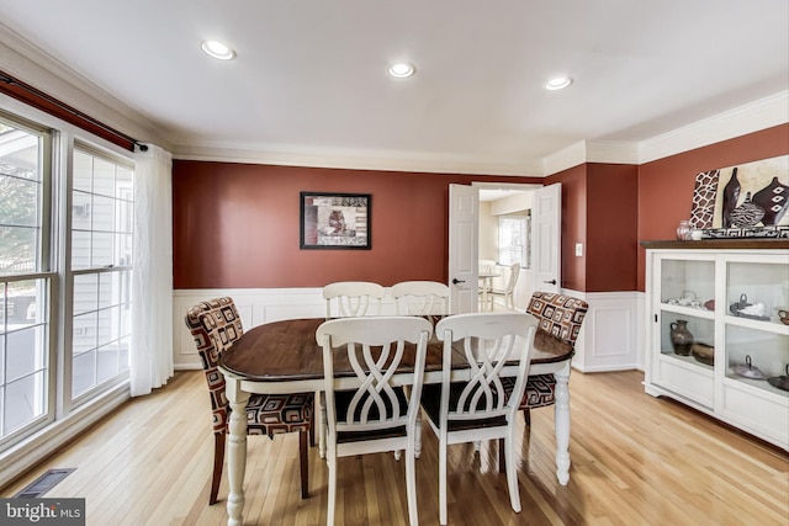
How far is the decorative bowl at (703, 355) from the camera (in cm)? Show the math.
Edge pixels: (704, 342), (704, 364)
True span ≈ 16.4 cm
Apparent span = 364 - 342 = 22 px
Focal length ≈ 330 px
Depth = focal length · true span / apparent span = 330 · 16.4 / 22 = 246.0 cm
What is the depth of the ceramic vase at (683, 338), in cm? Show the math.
Edge pixels: (680, 319), (682, 356)
True span ≈ 30.3 cm
Apparent span = √((682 - 680)² + (356 - 319)²) = 37 px
Depth = focal length · true span / apparent span = 330 · 30.3 / 37 = 270.2 cm
